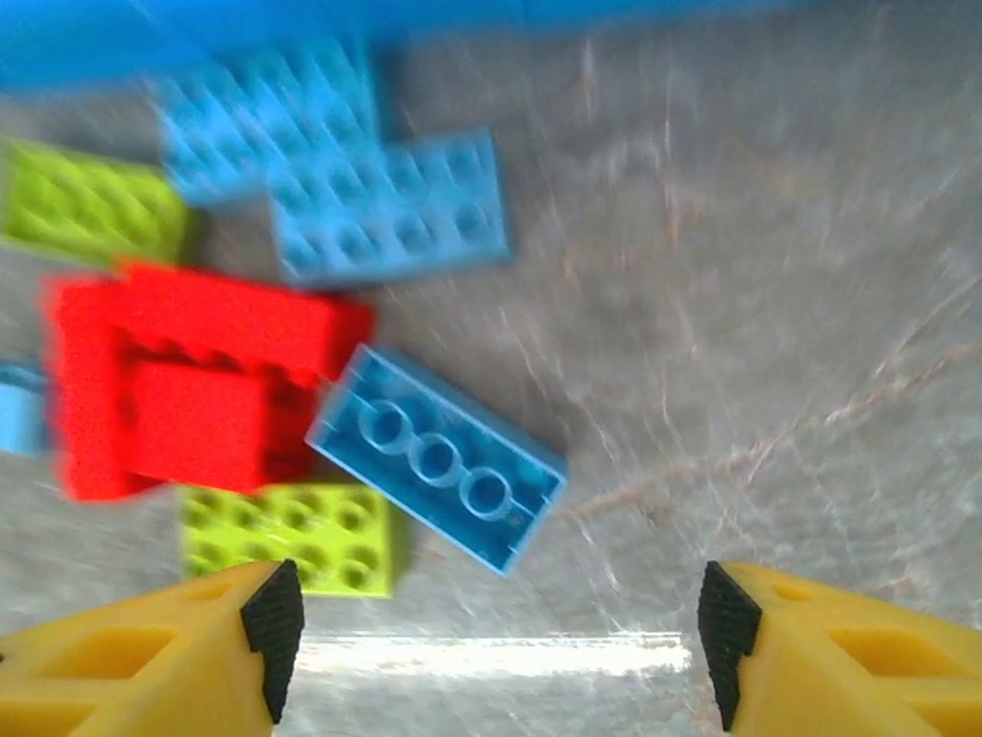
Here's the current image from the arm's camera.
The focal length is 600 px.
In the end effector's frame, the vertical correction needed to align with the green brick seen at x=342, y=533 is 42 mm down.
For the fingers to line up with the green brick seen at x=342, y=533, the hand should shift 43 mm to the left.
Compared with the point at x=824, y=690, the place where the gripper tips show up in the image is higher.
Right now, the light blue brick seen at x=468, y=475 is 66 mm from the gripper tips.
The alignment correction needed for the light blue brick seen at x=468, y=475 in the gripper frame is 8 mm to the left and 23 mm down.
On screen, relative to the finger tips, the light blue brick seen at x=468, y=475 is higher.
